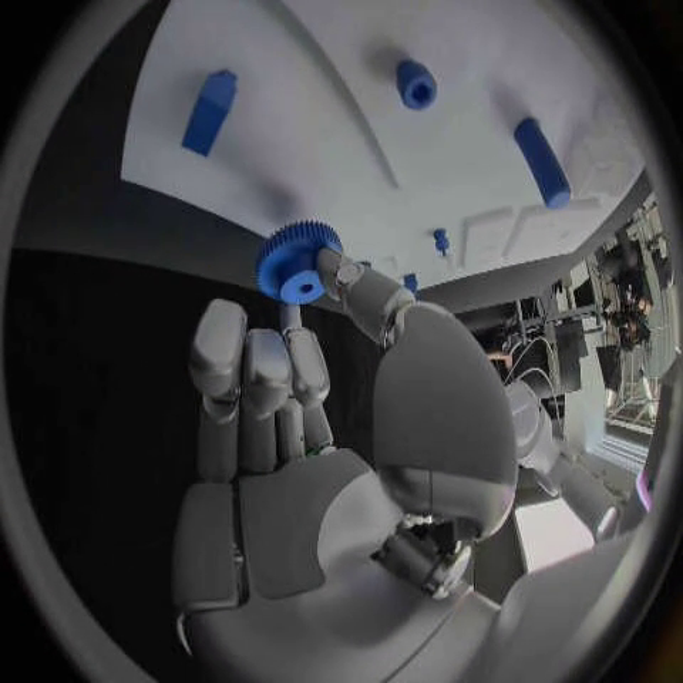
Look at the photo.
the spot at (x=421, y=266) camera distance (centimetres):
24.1
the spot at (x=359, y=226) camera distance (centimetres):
15.6
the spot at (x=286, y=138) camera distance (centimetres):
7.6
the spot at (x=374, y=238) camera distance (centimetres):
17.4
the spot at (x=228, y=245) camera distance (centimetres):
15.8
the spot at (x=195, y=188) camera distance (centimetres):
8.8
